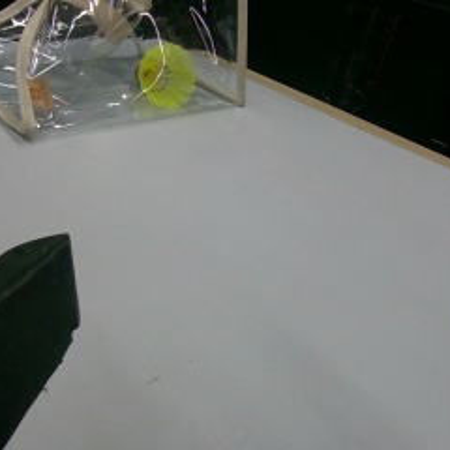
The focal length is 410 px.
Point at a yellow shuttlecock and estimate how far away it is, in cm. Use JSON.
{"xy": [165, 70], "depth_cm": 44.6}
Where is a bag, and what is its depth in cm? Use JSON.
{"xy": [66, 62], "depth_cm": 43.8}
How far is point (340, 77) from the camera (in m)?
1.893
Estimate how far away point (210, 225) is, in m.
0.278
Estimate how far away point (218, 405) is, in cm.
17.4
